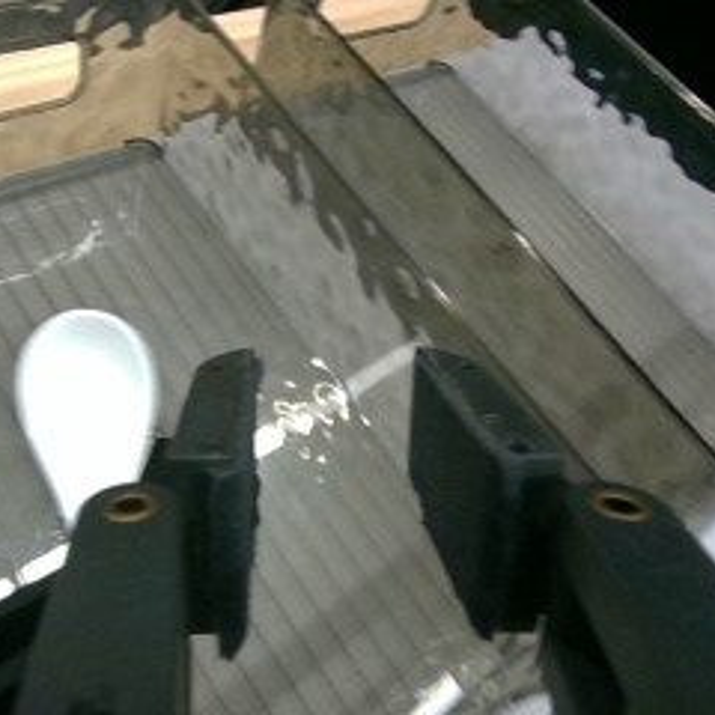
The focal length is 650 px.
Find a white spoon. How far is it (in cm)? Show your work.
Pixel: (87, 385)
Edge pixels: (29, 436), (157, 380)
Size in pixels = √((157 - 29)² + (436 - 380)²) = 140 px
Actual size ≈ 4.4 cm
Distance = focal length · actual size / size in pixels = 650 · 4.4 / 140 = 20.4 cm
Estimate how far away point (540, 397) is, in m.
0.229
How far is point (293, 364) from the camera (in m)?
0.254
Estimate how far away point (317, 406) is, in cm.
24.7
